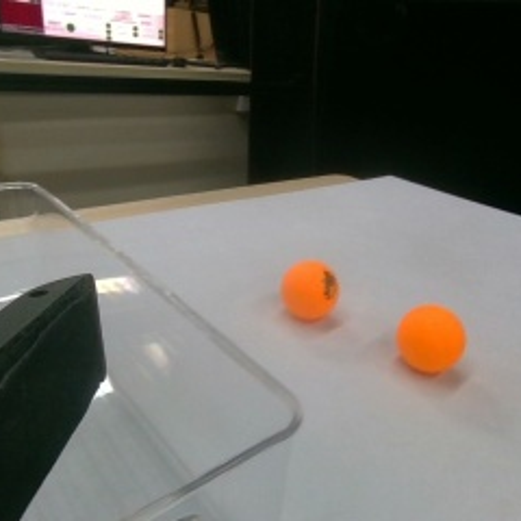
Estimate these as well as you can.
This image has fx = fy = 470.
How far is the orange ball near (309, 287) from where the picture was taken in m?

Its depth is about 0.308 m.

0.092 m: is the orange ball near (309, 287) wider than that? True or false?

false

